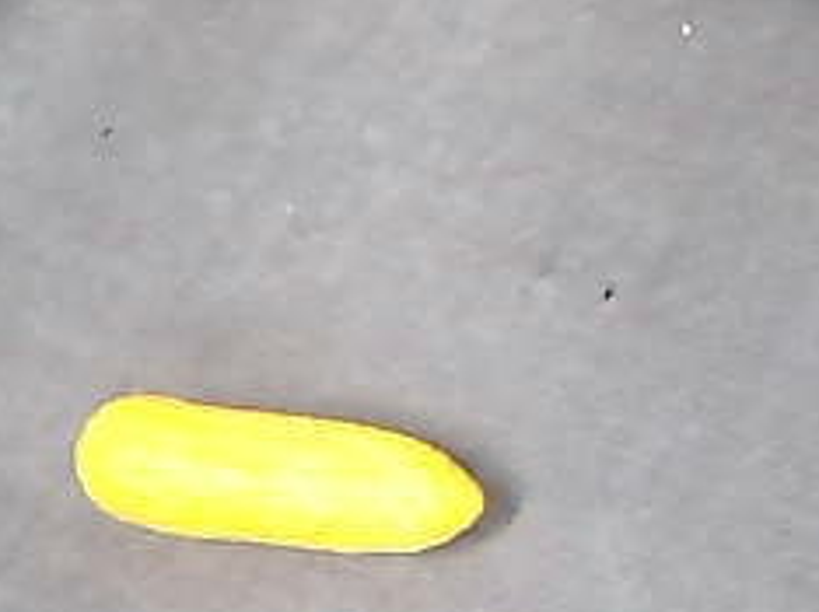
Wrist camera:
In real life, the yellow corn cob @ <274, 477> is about 13.4 cm long.
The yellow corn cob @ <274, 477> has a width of 4.2 cm.
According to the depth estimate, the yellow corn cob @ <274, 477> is 48.8 cm from the camera.
